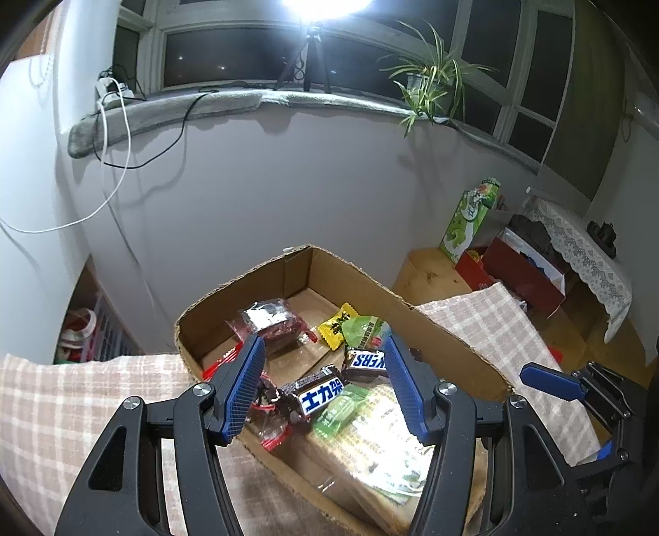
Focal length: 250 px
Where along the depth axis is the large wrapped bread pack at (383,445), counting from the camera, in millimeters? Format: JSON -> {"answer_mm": 129}
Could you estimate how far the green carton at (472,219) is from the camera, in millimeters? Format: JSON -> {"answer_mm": 702}
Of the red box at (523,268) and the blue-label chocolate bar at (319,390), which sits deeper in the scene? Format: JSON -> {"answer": "red box"}
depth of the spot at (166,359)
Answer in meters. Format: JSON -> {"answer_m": 0.203}
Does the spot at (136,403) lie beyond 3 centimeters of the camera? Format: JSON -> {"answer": true}
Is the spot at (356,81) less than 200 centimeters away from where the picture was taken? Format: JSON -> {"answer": true}
